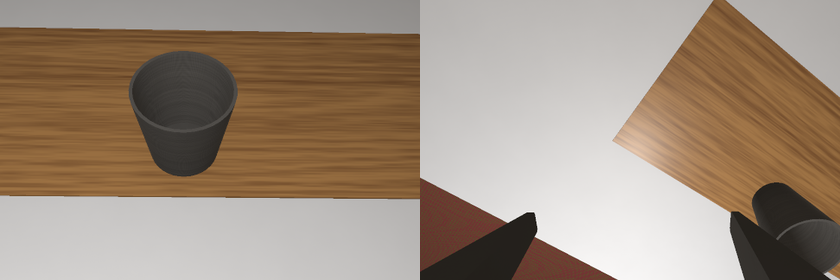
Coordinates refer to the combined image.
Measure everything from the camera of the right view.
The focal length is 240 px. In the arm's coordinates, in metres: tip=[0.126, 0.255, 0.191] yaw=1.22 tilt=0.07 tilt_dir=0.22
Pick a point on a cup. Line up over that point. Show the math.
Cup: at (804, 238)
Spot straight below the gripper: (644, 110)
Gap right in the image: about 0.212 m
Gap up in the image: about -0.172 m
Image right, in the arm's axes = (cos(yaw), sin(yaw)) = (cos(1.22), sin(1.22)) = (0.344, 0.939)
Image up, in the arm's axes = (-sin(yaw), cos(yaw)) = (-0.939, 0.344)
Move = gap right * image right + gap up * image up = 0.212 * (0.344, 0.939) + (-0.172) * (-0.939, 0.344) = (0.234, 0.140) m
Target = tip + move = (0.126, 0.255) + (0.234, 0.140) = (0.360, 0.395) m
Distance to move = sqrt(0.234^2 + 0.140^2) = 0.273 m
Lined up before the move (within 0.02 m)? 0.273 >= 0.02, so no
